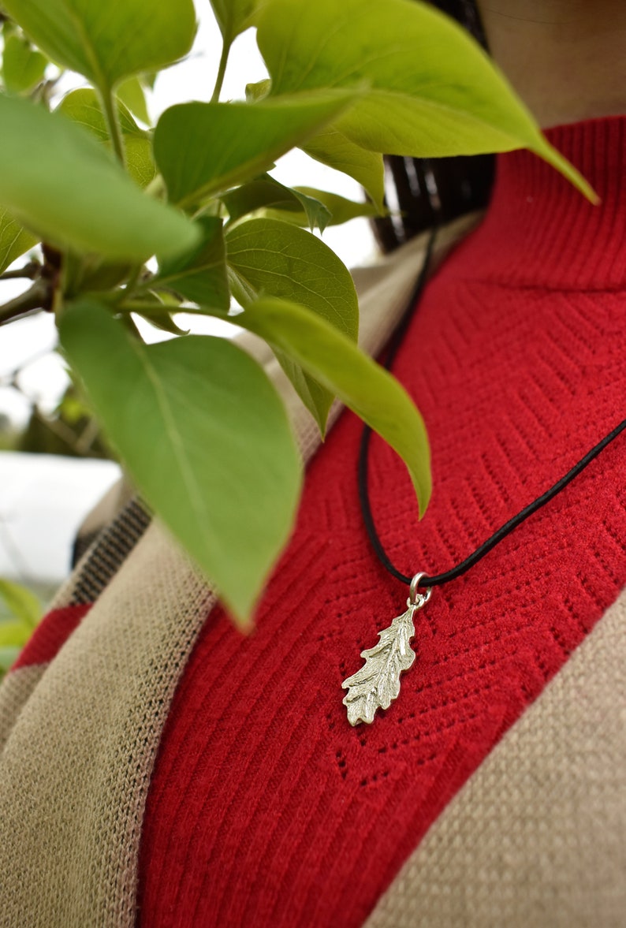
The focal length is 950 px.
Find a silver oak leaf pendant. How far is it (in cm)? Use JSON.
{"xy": [384, 665], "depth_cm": 20.4}
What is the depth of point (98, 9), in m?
0.121
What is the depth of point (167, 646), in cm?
22.9
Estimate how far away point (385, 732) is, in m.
0.195
